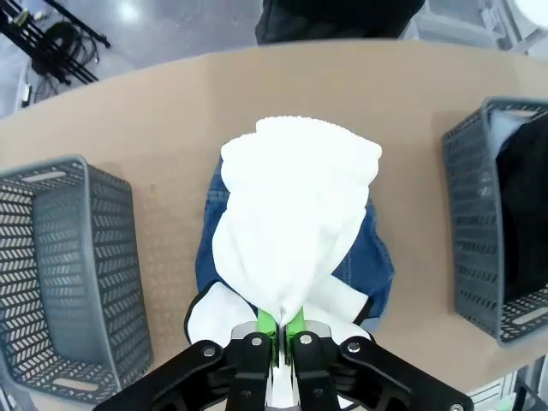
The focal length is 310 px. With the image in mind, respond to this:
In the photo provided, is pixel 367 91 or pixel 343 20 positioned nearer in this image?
pixel 367 91

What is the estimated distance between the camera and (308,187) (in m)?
0.127

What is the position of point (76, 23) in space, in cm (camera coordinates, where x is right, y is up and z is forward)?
(-88.0, 81.9, 101.2)

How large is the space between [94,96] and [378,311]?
1.746 ft

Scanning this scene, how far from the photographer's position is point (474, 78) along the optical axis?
40.7 cm

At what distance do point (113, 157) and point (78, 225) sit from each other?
0.118 meters

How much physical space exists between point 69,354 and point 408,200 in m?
0.590

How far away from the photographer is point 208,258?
368 mm

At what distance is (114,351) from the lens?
29.1 cm

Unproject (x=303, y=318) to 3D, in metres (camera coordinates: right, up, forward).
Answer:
(0.013, -0.047, 0.123)

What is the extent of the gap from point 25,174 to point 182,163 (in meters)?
0.222

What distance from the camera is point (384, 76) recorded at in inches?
16.12

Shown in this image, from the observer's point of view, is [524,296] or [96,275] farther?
[524,296]

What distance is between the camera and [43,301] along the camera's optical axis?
40.4cm

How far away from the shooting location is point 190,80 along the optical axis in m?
0.415

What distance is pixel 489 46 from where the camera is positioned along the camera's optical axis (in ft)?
4.046

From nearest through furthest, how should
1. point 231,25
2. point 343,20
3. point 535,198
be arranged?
point 535,198, point 343,20, point 231,25

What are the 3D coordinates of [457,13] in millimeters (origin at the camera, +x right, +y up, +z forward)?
(1056, 1105, 1296)

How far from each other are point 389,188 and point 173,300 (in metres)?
0.336

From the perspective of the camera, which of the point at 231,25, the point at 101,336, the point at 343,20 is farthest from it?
the point at 231,25

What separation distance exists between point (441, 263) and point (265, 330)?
0.381 meters

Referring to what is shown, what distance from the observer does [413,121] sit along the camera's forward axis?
0.407 metres
